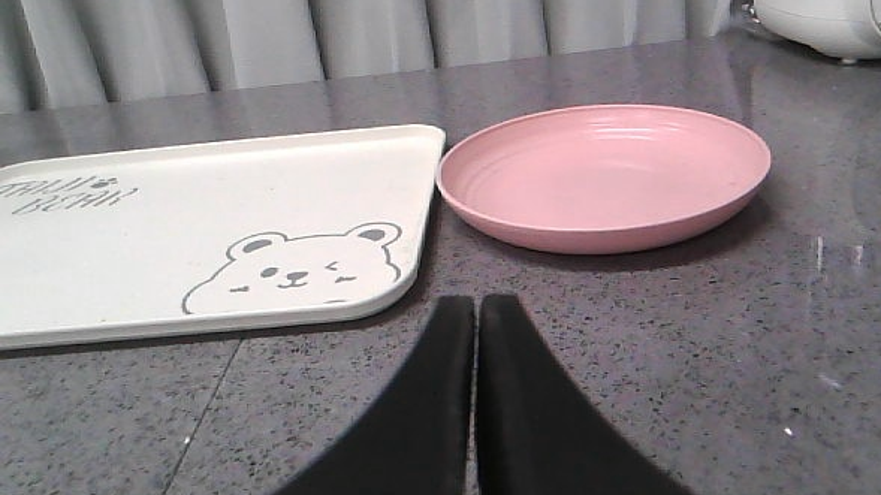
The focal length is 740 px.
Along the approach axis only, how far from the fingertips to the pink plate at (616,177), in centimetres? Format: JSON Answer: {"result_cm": 33.8}
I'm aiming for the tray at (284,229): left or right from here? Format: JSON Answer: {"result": "left"}
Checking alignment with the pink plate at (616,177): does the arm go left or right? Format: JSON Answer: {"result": "right"}
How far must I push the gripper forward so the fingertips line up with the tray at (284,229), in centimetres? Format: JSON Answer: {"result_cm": 31.9}
